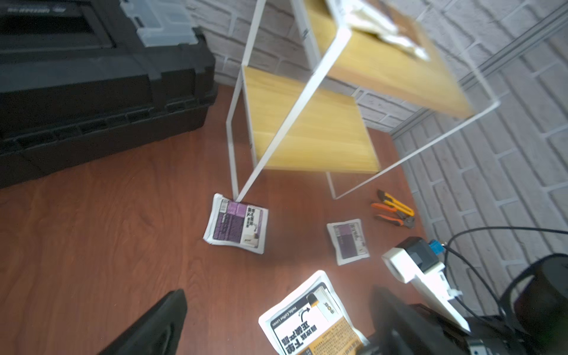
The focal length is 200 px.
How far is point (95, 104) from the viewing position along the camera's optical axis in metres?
0.267

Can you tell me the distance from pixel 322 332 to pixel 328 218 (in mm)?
327

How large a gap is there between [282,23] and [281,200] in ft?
1.253

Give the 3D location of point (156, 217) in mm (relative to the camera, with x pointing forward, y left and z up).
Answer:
(366, 227, -61)

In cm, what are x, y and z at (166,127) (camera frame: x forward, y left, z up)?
(38.6, 21.9, 9.9)

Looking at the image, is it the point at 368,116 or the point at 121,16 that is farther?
the point at 368,116

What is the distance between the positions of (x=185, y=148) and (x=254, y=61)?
0.279 m

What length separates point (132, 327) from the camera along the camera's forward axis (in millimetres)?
69

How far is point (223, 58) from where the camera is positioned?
50.9 cm

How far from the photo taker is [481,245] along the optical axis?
59.1 cm

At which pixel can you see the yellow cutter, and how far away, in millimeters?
(396, 202), 665 millimeters

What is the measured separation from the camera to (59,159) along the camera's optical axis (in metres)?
0.301

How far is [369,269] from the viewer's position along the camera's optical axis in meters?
0.528

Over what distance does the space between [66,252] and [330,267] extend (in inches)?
19.32

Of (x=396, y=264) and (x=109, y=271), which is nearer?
(x=396, y=264)

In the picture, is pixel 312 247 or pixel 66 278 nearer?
pixel 66 278

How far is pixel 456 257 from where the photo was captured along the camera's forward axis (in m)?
0.643

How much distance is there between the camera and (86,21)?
0.261 meters
